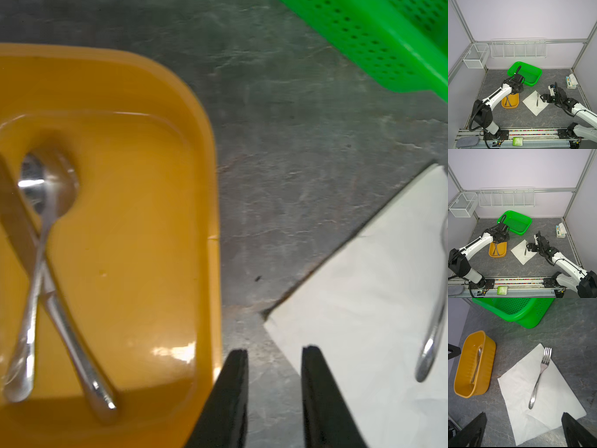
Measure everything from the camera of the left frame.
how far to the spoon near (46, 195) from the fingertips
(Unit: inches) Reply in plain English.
The Euclidean distance from the gripper fingertips to the spoon near (46, 195) is 7.1 inches.
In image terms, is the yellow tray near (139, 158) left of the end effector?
yes
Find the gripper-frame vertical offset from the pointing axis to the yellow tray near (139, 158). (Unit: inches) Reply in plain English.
To line the gripper up with the yellow tray near (139, 158) in its own frame, it must move 0.7 inches up.
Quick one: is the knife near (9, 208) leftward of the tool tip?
yes
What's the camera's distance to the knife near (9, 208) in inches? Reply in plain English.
The distance between the lens and the knife near (9, 208) is 7.8 inches.
